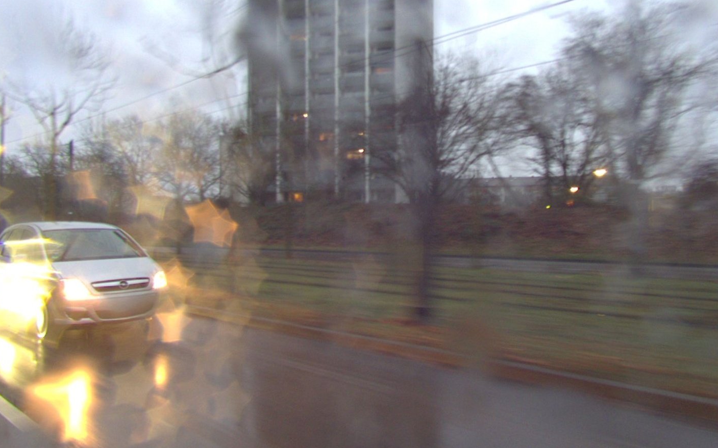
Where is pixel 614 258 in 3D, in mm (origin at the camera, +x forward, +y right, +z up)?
(21257, 10951, -1452)

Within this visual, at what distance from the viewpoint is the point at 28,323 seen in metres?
7.59

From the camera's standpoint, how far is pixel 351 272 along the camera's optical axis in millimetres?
15241

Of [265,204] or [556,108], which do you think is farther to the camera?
[265,204]

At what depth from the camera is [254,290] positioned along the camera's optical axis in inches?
431

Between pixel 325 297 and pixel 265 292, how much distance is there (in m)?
1.50

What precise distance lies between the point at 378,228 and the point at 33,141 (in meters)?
30.3

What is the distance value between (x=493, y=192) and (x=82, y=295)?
29.8 meters

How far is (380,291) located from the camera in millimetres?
10666

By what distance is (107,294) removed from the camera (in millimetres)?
7936

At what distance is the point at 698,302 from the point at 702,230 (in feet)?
54.5

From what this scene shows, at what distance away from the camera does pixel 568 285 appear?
11136mm

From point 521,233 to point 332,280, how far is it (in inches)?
677

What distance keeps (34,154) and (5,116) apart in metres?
22.4

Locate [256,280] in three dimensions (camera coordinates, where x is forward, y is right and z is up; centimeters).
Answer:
(1350, -266, -143)

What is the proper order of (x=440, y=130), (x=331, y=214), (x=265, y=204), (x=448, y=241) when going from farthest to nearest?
(x=265, y=204) → (x=331, y=214) → (x=440, y=130) → (x=448, y=241)

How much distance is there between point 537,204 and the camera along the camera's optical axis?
30.3 metres

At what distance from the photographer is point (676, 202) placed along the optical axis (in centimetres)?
2501

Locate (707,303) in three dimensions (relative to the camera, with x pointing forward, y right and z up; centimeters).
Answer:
(828, 589, -131)

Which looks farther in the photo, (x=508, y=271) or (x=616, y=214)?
(x=616, y=214)

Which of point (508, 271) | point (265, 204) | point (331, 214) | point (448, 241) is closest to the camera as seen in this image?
point (508, 271)

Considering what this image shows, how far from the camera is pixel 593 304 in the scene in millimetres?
8329

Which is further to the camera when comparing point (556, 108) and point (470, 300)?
point (556, 108)
